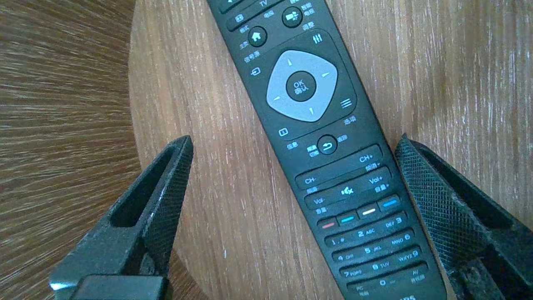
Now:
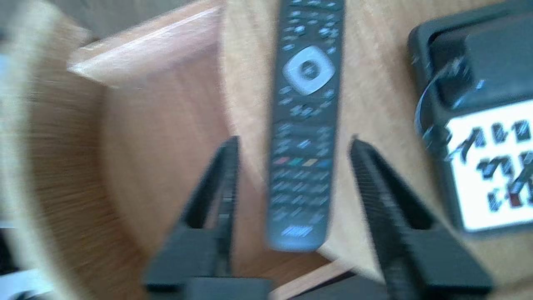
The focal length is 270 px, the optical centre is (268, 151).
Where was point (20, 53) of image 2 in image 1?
out of view
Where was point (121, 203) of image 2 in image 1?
[147, 143]
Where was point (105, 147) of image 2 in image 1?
[140, 29]
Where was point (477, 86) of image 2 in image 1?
out of view
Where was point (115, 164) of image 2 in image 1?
[150, 67]
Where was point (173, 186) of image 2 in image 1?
[246, 141]
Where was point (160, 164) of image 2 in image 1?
[231, 89]
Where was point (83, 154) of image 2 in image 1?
[85, 26]
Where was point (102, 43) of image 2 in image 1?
out of view
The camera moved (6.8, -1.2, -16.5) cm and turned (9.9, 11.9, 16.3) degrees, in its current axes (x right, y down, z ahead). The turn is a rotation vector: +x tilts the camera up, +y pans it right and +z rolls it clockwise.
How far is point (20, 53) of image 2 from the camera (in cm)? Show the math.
Same point in image 1: out of view, so can't triangulate
Depth by eye ≈ 20.7 cm
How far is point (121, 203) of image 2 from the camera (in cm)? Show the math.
Same point in image 1: (147, 143)
Lens distortion: small
With the camera's turn undone = (147, 143) rotated by (-9.9, -11.9, -16.3) degrees = (79, 240)
Shift in x = 79 - 121 = -42 px
Pixels from centre = 79 - 268 = -189 px
Depth = (focal length × move right - pixels from centre × move ahead) / shift = (270 × 6.8 - (-189) × (-16.5)) / (-42) = (1836 - 3118.5) / (-42) = -1282.5 / (-42) = 30.5 cm
